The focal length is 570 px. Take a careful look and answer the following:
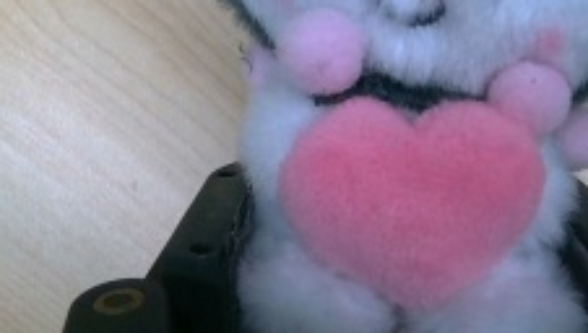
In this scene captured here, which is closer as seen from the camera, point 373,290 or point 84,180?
point 373,290

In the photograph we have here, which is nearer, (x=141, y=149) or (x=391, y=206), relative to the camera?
(x=391, y=206)

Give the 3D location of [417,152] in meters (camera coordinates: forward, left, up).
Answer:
(0.067, -0.015, 0.002)

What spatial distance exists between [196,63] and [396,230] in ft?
0.410

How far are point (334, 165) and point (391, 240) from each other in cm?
1.2

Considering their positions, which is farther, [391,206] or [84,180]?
[84,180]

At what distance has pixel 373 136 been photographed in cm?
6.8

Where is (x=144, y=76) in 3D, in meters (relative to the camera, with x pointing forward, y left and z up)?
(0.180, 0.046, 0.028)

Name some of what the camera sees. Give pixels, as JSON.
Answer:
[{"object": "plush", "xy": [414, 133]}]

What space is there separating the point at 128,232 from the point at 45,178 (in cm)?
3.1

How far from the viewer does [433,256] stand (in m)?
0.068

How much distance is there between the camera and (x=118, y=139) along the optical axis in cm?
18.1

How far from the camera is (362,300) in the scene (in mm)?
73

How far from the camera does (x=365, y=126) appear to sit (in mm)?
69

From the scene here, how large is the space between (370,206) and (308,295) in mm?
16

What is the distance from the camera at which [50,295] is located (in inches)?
7.22

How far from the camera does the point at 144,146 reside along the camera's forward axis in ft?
0.591

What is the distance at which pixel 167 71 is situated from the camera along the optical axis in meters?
0.179
